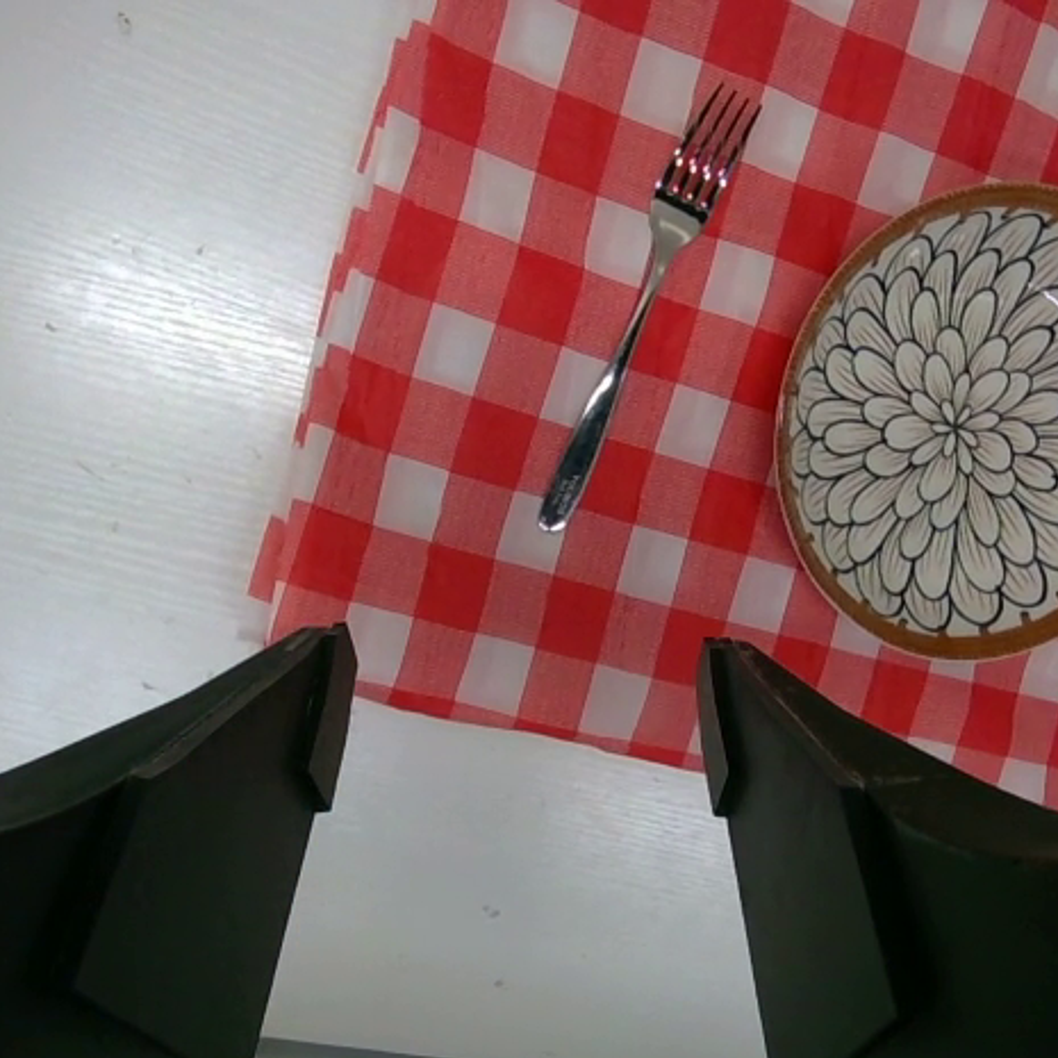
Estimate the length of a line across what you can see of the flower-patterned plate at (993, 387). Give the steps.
True size: about 20.5 cm
Opposite edges: (936, 656), (1038, 187)
Apparent size = sqrt((1038 - 936)^2 + (656 - 187)^2) = 480 px
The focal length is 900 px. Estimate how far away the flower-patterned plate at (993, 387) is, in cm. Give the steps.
Distance = focal length * true size / apparent size = 900 * 20.5 / 480 = 38.4 cm
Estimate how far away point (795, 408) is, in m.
0.377
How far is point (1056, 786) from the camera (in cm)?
45.9
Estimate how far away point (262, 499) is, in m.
0.370
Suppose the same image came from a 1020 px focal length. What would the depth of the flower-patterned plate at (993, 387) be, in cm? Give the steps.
Distance = focal length * true size / apparent size = 1020 * 20.5 / 480 = 43.6 cm
